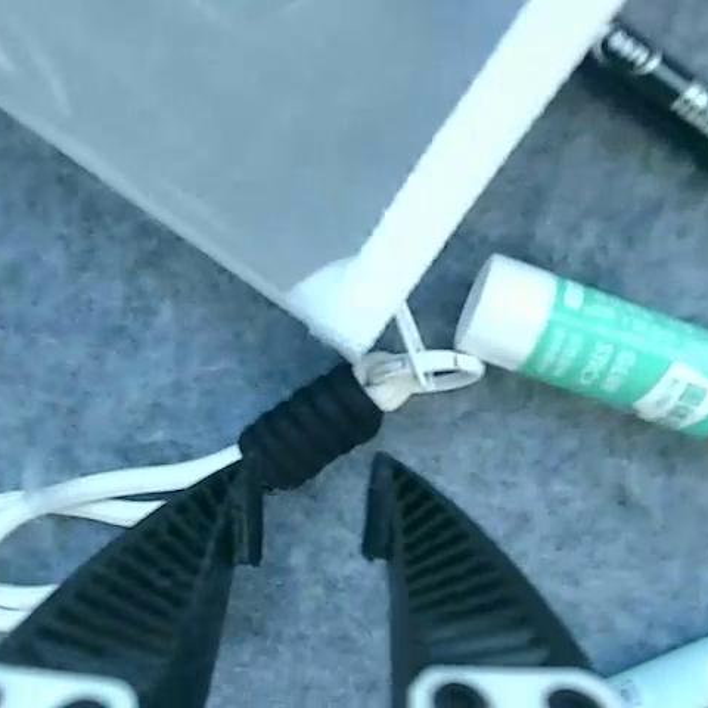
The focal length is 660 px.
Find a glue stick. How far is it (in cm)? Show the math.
Position in the image: (615, 354)
Edge pixels: (606, 403), (641, 307)
Apparent size = sqrt((641 - 606)^2 + (403 - 307)^2) = 102 px
Real size: about 1.9 cm
Distance from the camera = focal length * real size / apparent size = 660 * 1.9 / 102 = 12.3 cm
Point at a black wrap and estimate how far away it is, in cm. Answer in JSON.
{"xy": [311, 425], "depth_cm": 14.1}
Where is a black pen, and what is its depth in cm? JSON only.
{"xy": [689, 96], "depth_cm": 11.6}
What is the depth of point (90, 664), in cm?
7.8
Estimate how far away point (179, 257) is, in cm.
14.4
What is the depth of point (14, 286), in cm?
15.4
